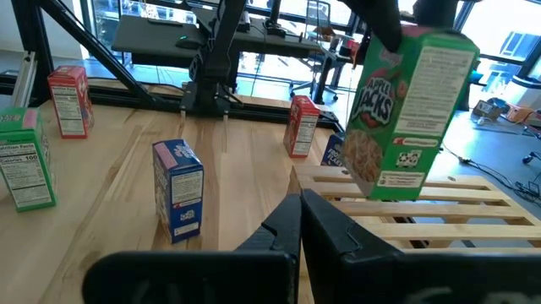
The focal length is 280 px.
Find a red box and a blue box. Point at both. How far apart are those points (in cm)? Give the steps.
Red box: pixel (68, 81), depth ≈ 47.3 cm
Blue box: pixel (179, 180), depth ≈ 32.5 cm
Difference across the image ≈ 29.3 cm
Depth difference = 47.3 - 32.5 = 14.8 cm
Total distance = √(difference across the image² + depth difference²) = √(29.3² + 14.8²) = 32.8 cm
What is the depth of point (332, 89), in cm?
365.3
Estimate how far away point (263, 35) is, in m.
1.11
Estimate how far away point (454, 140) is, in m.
3.34
